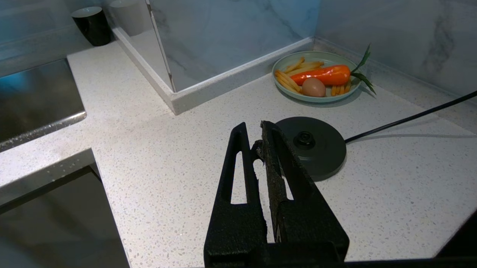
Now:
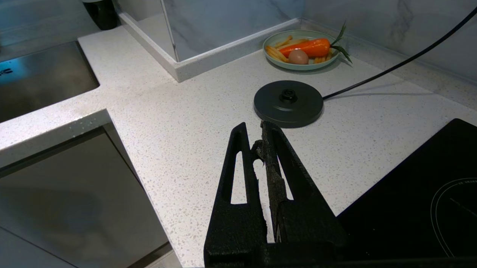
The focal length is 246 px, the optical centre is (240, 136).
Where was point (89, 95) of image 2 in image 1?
[73, 129]
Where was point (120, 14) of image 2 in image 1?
[114, 29]
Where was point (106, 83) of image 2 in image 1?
[94, 114]
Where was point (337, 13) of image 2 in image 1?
[357, 34]
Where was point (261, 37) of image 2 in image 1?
[269, 60]
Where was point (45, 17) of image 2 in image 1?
[31, 33]
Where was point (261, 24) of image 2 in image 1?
[269, 46]
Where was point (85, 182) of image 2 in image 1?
[70, 225]
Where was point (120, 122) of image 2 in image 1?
[105, 168]
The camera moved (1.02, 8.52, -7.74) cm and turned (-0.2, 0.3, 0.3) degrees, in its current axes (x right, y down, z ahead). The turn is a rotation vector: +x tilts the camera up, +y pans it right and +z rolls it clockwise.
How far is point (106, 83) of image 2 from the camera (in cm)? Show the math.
Same point in image 1: (94, 114)
Lens distortion: small
With the camera's turn undone = (94, 114) rotated by (0.2, -0.3, -0.3) degrees = (92, 114)
Disparity in y = 114 - 83 = 31 px
Pixels from centre = 114 - 136 = -22 px
Depth = (focal length · move down - pixels from centre · move ahead) / disparity = (246 · 8.52 - (-22) · (-7.74)) / 31 = (2095.92 - 170.28) / 31 = 1925.64 / 31 = 62.1 cm
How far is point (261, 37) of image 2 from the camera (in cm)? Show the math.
Same point in image 1: (269, 60)
Lens distortion: small
With the camera's turn undone = (269, 60) rotated by (0.2, -0.3, -0.3) degrees = (267, 59)
Disparity in y = 59 - 37 = 22 px
Pixels from centre = 59 - 136 = -77 px
Depth = (focal length · move down - pixels from centre · move ahead) / disparity = (246 · 8.52 - (-77) · (-7.74)) / 22 = (2095.92 - 595.98) / 22 = 1499.94 / 22 = 68.2 cm
